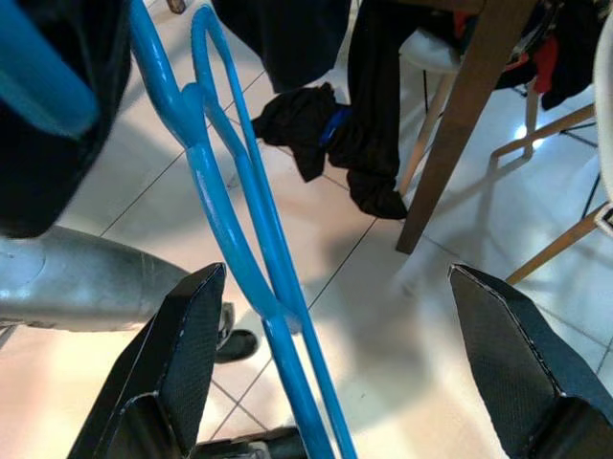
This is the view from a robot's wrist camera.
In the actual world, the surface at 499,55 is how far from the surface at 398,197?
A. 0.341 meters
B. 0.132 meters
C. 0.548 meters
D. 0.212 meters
C. 0.548 meters

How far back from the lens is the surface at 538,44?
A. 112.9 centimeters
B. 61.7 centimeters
B. 61.7 centimeters

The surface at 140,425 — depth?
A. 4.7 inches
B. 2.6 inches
B. 2.6 inches

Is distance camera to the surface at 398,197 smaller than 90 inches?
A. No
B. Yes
B. Yes

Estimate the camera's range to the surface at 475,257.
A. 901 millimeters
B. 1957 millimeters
A. 901 millimeters

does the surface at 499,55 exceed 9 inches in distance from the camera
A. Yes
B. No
A. Yes

